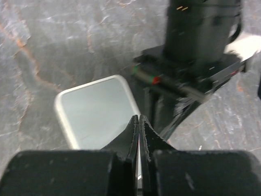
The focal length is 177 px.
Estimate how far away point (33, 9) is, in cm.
17.8
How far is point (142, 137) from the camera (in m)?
0.096
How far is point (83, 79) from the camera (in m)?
0.187
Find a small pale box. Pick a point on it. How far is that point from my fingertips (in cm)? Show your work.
Where the fingertips would meet: at (139, 119), depth ~ 14.9 cm
Small pale box: at (91, 110), depth ~ 18.0 cm
Ahead = object depth - fingertip depth = 18.0 - 14.9 = 3.1 cm
Right of the fingertips ~ -5.0 cm
Down from the fingertips ~ -0.5 cm
Straight-line distance = sqrt(ahead**2 + right**2 + down**2) = sqrt(3.1**2 + (-5.0)**2 + (-0.5)**2) = 5.9 cm
